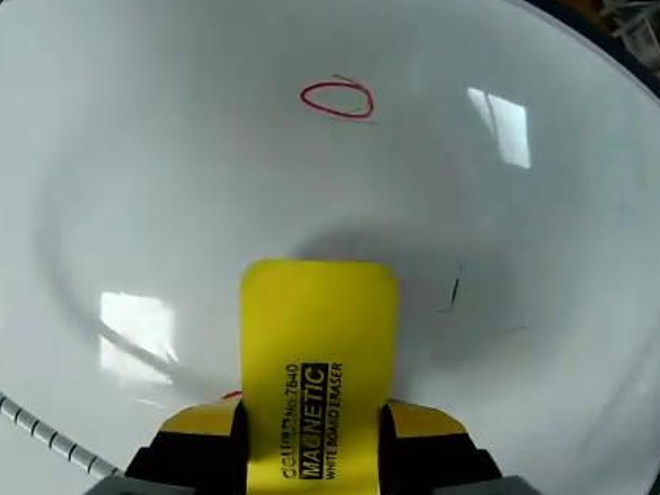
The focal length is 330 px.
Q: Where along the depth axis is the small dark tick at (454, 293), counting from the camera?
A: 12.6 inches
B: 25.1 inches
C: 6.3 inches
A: C
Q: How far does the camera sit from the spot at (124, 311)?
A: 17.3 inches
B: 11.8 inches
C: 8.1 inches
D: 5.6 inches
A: D
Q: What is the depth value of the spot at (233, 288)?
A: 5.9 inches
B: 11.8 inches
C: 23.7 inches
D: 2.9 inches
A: A
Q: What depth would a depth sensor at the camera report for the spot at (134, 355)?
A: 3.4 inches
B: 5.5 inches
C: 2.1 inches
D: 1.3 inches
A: B
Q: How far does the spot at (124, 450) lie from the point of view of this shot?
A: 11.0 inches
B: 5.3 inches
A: B
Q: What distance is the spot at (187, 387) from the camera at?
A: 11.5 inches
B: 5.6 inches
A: B
